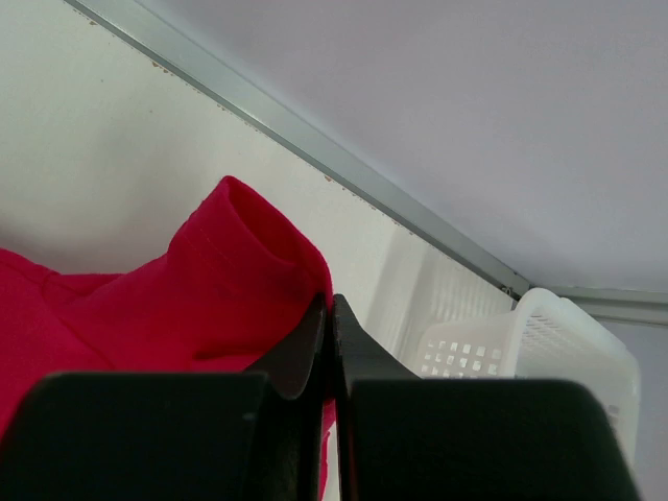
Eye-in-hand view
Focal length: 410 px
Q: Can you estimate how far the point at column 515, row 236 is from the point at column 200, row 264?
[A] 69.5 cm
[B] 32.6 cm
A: B
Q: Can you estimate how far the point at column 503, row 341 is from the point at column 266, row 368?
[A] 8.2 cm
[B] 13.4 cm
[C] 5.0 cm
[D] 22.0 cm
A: D
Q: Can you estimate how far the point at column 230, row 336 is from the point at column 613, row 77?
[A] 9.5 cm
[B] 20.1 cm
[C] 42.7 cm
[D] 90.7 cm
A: B
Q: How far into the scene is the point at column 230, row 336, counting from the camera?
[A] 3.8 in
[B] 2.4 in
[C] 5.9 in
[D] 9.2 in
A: C
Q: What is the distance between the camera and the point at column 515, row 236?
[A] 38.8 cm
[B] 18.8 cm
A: A
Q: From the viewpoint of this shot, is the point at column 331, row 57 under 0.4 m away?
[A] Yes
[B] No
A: A
